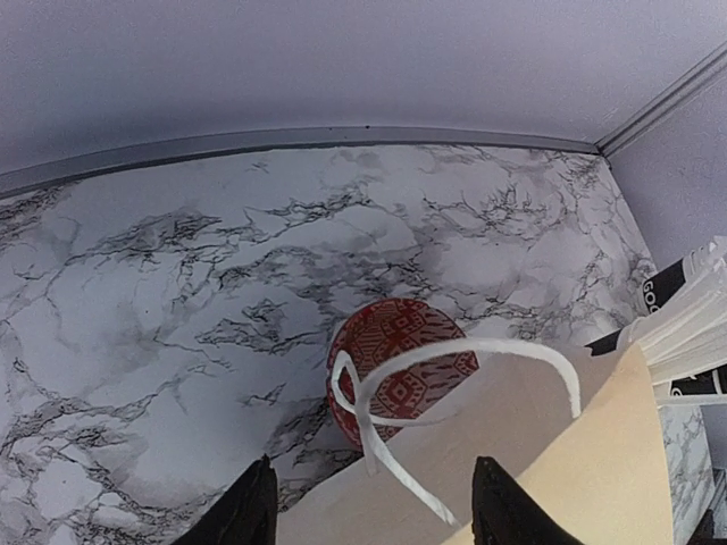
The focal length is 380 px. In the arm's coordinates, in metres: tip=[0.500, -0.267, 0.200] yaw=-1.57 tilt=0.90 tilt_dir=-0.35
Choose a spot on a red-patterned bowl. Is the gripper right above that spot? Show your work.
Red-patterned bowl: pixel (387, 328)
Where the gripper would land: (273, 447)
Offset right in the picture ≈ 0.080 m
Offset up in the picture ≈ 0.091 m
Picture right, in the arm's axes = (cos(yaw), sin(yaw)) = (cos(-1.57), sin(-1.57)) = (0.001, -1.000)
Picture up, in the arm's axes = (-sin(yaw), cos(yaw)) = (1.000, 0.001)
Move = offset right × picture right + offset up × picture up = 0.080 × (0.001, -1.000) + 0.091 × (1.000, 0.001) = (0.091, -0.080) m
Target = tip + move = (0.500, -0.267) + (0.091, -0.080) = (0.591, -0.347) m
Distance to move = √(0.091² + (-0.080)²) = 0.121 m
Lined up (within 0.02 m)? 0.121 ≥ 0.02, so no
